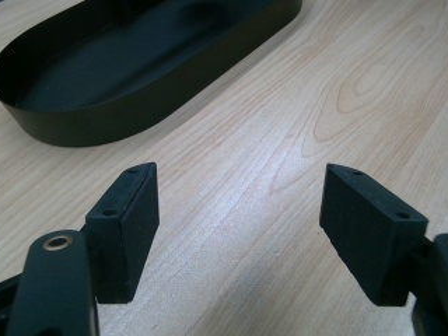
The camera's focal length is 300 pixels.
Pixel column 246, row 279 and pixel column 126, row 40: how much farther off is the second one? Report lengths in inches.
Looks like 5.6 in.

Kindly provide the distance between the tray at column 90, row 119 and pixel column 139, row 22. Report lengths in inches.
Around 6.4 in, point to point.

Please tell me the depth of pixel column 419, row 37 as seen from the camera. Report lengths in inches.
Maybe 9.3 in.

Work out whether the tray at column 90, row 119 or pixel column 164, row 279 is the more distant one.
The tray at column 90, row 119.

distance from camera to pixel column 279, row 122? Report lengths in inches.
Roughly 7.6 in.

